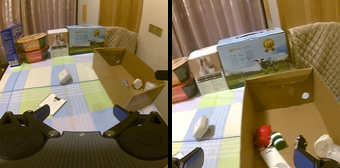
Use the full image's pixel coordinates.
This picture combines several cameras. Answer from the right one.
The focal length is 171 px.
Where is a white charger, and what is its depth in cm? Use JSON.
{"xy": [201, 127], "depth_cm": 50.0}
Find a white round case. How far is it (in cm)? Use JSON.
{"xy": [323, 145], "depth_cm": 36.1}
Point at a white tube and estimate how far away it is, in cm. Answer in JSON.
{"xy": [275, 160], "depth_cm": 38.8}
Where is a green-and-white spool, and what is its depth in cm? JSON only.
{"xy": [278, 140], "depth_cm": 42.1}
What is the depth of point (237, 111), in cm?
60.6
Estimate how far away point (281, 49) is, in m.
0.642
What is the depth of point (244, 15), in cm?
141.3
